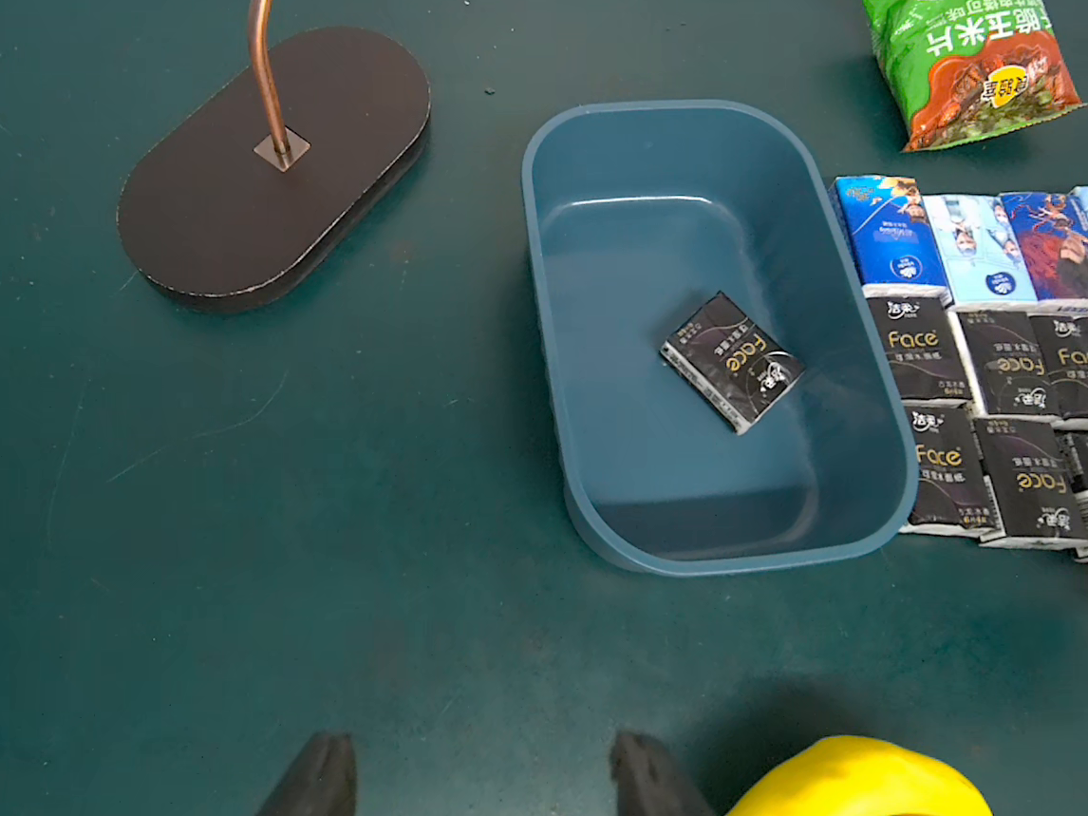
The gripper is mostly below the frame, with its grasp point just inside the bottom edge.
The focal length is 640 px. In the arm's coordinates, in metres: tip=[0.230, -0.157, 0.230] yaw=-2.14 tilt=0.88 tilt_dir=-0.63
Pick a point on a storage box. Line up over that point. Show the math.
Storage box: at (670, 108)
Going straight down, the gripper lands at: (457, 732)
Offset right in the picture ≈ 0.113 m
Offset up in the picture ≈ 0.293 m
Picture right, in the arm's axes = (cos(yaw), sin(yaw)) = (cos(-2.14), sin(-2.14)) = (-0.539, -0.842)
Picture up, in the arm's axes = (-sin(yaw), cos(yaw)) = (0.842, -0.539)
Move = offset right × picture right + offset up × picture up = 0.113 × (-0.539, -0.842) + 0.293 × (0.842, -0.539) = (0.186, -0.253) m
Target = tip + move = (0.230, -0.157) + (0.186, -0.253) = (0.416, -0.410) m
Length of the move = √(0.186² + (-0.253)²) = 0.314 m
Lined up before moving (within 0.02 m)? 0.314 ≥ 0.02, so no
